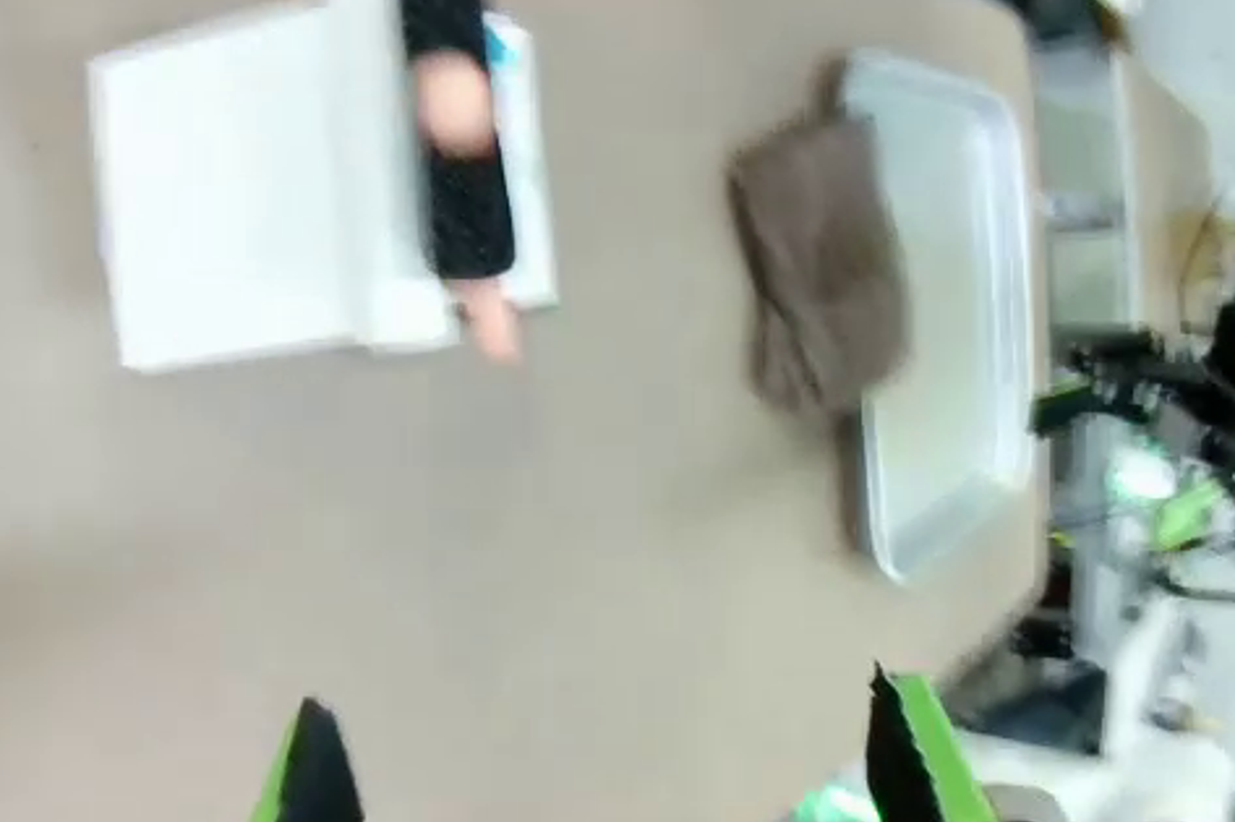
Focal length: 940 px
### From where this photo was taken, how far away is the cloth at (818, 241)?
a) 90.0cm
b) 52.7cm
b

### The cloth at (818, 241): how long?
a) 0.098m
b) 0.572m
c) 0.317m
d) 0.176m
d

